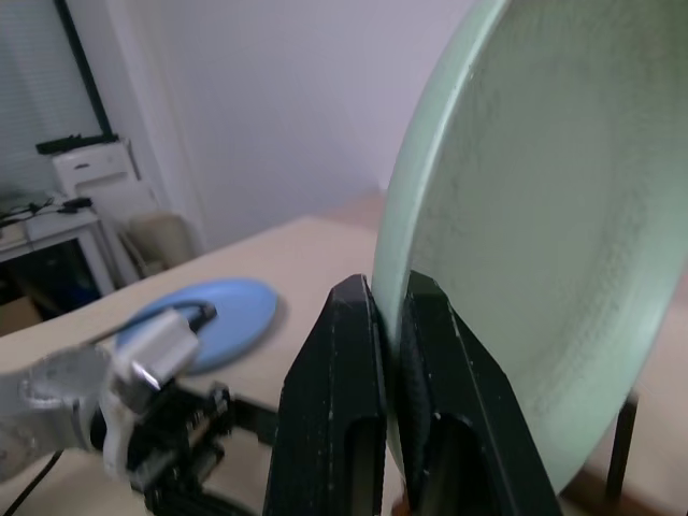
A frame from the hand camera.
The camera is separated from the spot at pixel (477, 26) by 2.8 inches.
The camera is separated from the spot at pixel (386, 278) by 3.0 inches.
The camera is separated from the spot at pixel (625, 84) by 5.7 inches.
The camera is separated from the spot at pixel (281, 312) by 20.8 inches.
